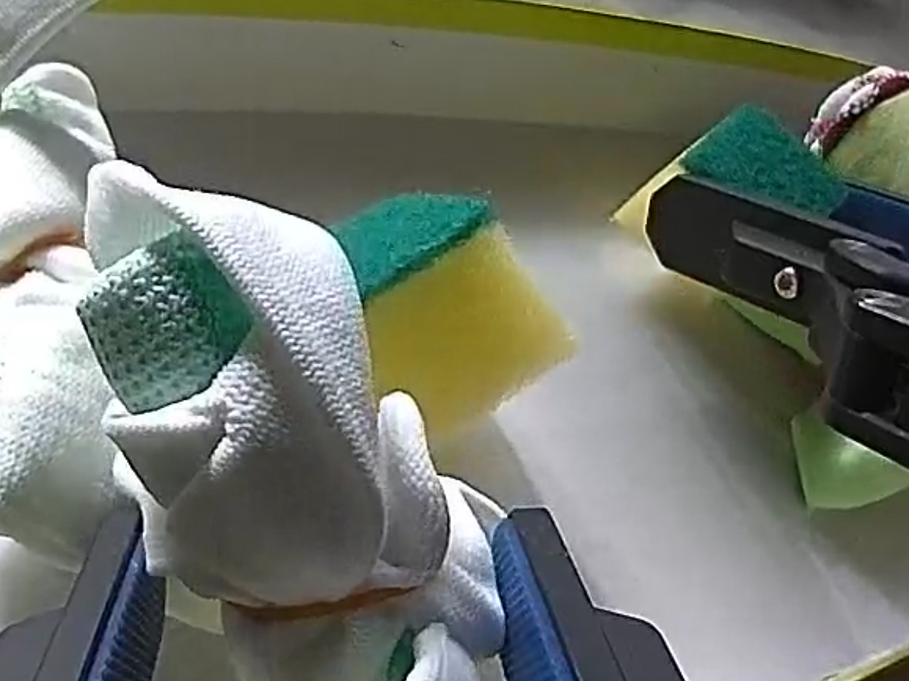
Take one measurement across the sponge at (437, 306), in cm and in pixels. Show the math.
Real span: about 3.7 cm
Opposite edges: (373, 205), (499, 403)
Apparent span = sqrt((499 - 373)^2 + (403 - 205)^2) = 235 px
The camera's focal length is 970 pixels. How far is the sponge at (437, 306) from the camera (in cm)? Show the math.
Distance = focal length * real span / apparent span = 970 * 3.7 / 235 = 15.3 cm
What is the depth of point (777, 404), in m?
0.193
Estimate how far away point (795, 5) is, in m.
0.338
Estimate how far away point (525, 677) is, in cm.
9.7
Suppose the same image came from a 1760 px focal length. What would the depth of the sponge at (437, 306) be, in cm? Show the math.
Distance = focal length * real span / apparent span = 1760 * 3.7 / 235 = 27.7 cm
